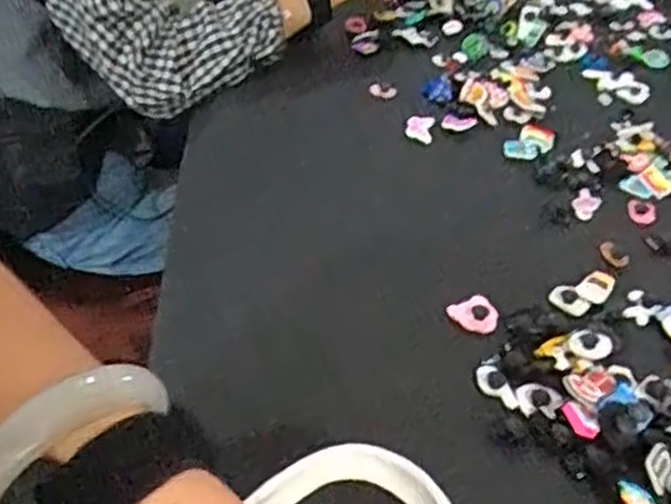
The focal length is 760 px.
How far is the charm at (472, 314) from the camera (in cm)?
50.9
